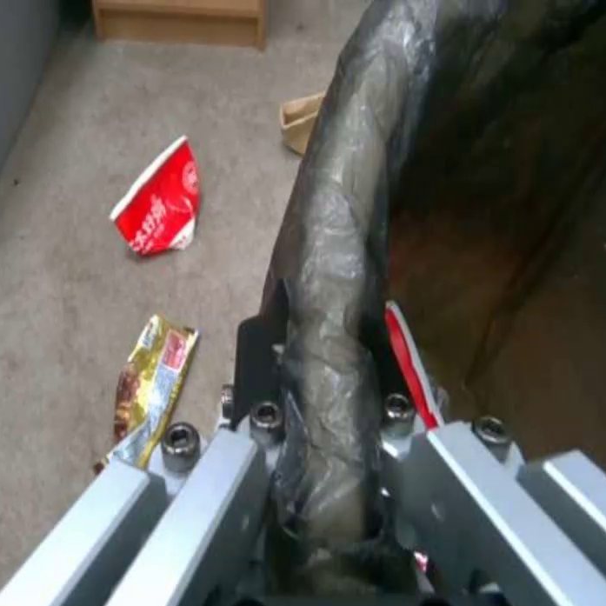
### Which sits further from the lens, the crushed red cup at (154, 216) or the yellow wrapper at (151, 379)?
The farther one is the crushed red cup.

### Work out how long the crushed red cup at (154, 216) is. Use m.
Somewhere around 0.146 m.

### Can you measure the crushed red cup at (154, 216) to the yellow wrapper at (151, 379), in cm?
Approximately 20.9 cm.

